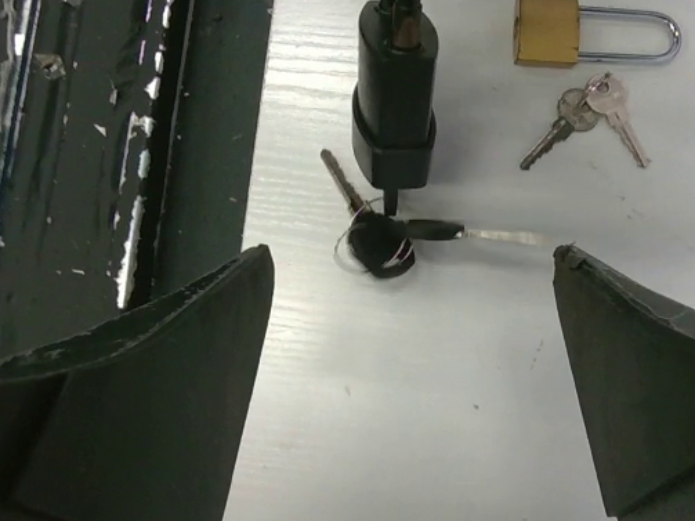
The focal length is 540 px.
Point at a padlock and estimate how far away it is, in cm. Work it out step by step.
Pixel: (547, 20)
Edges: (514, 29), (679, 29)
Apparent size = 679 - 514 = 165 px
Actual size ~ 7.5 cm
Depth = focal length * actual size / apparent size = 540 * 7.5 / 165 = 24.5 cm
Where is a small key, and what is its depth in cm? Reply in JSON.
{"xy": [605, 93], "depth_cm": 23.4}
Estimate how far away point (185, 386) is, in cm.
9.2
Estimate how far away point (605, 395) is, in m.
0.11
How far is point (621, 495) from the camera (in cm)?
10.2
